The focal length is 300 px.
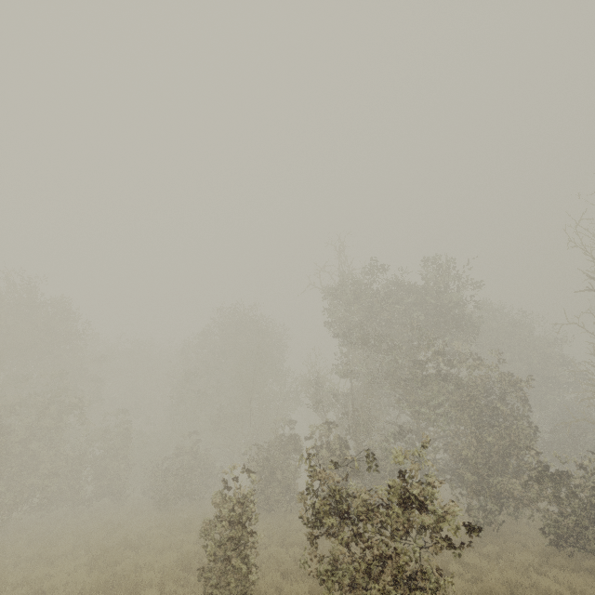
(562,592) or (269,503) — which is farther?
(269,503)

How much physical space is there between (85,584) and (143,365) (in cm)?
3122

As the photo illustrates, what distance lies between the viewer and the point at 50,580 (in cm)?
833

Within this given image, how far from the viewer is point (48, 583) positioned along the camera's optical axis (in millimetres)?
8164

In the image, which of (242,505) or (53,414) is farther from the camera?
(53,414)

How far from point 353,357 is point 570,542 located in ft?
35.3

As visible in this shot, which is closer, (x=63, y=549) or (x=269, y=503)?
(x=63, y=549)

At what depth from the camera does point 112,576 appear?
9219 mm

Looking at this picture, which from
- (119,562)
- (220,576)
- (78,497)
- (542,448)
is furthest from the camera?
(542,448)

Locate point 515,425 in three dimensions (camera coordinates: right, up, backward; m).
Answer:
(9.57, -5.61, -13.05)

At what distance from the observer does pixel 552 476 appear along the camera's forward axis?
9797mm

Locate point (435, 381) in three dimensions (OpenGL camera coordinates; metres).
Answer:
(6.19, -3.77, -13.33)

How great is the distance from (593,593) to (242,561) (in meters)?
8.64

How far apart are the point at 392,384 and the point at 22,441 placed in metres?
19.6

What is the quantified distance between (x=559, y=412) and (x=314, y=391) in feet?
79.4

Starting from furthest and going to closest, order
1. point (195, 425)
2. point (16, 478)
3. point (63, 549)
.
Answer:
1. point (195, 425)
2. point (16, 478)
3. point (63, 549)

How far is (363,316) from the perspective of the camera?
17125mm

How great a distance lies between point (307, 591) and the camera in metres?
7.42

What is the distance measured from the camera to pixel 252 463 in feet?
55.2

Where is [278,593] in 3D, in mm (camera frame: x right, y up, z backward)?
(-503, -7815, -7852)

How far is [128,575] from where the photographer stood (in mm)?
9086
